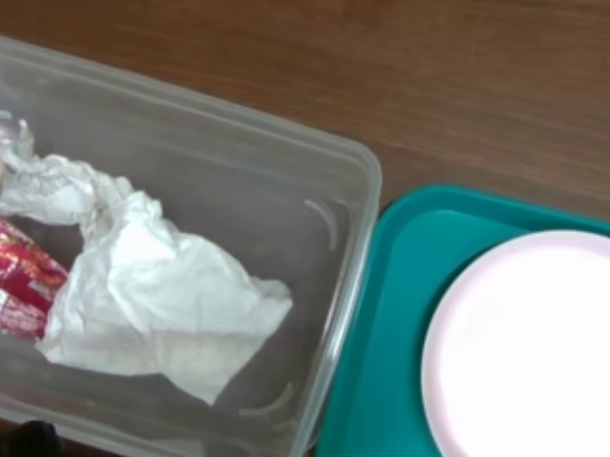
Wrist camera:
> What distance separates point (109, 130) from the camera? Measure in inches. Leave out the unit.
17.4
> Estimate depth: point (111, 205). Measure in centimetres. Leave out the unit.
39.5
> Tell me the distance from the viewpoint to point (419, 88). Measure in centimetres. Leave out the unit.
44.0
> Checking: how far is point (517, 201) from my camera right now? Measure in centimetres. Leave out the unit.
40.4
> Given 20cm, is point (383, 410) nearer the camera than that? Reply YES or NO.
NO
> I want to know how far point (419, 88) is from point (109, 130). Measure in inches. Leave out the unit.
8.6
